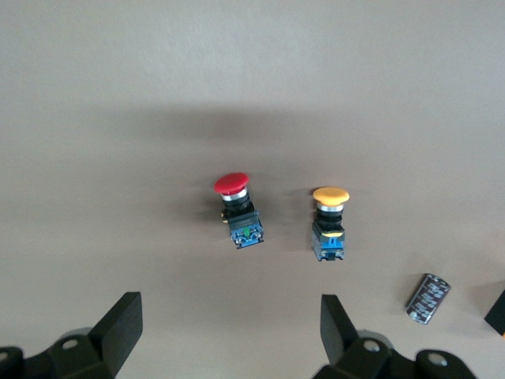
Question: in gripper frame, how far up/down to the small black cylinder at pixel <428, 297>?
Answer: down 10.6 centimetres

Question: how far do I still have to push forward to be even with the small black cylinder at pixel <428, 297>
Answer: 21.9 centimetres

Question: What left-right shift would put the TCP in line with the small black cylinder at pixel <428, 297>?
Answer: right 24.0 centimetres

